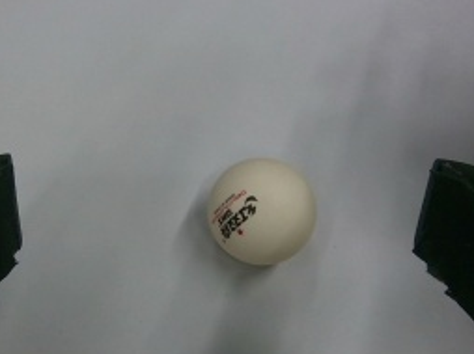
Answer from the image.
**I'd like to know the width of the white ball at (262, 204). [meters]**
The white ball at (262, 204) measures 0.038 meters across.

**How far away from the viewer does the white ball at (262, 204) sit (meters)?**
Seen from the camera, the white ball at (262, 204) lies at a depth of 0.135 meters.

